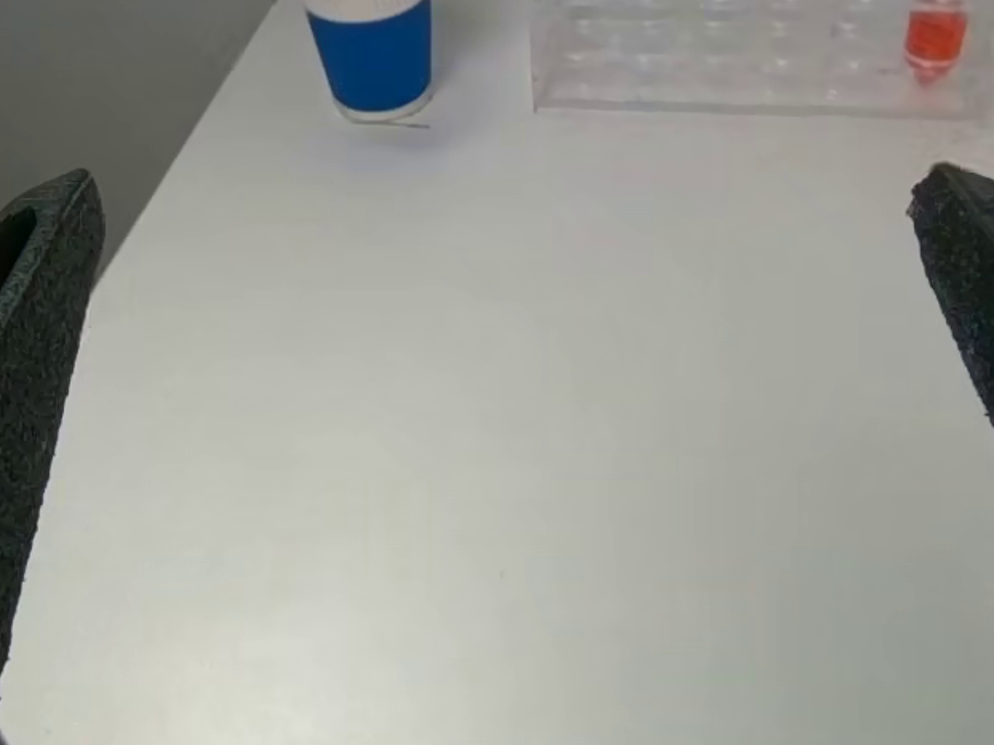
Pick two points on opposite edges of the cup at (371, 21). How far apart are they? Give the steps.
Physical span ≈ 6.7 cm
Opposite edges: (315, 40), (430, 2)
Apparent span = √((430 - 315)² + (40 - 2)²) = 121 px
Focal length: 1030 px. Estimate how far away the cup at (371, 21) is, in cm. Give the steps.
Depth = focal length × physical span / apparent span = 1030 × 6.7 / 121 = 57.0 cm
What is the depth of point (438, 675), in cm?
35.0
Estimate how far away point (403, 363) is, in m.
0.46
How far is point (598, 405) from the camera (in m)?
0.43
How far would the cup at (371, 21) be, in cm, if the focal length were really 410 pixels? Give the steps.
Depth = focal length × physical span / apparent span = 410 × 6.7 / 121 = 22.7 cm
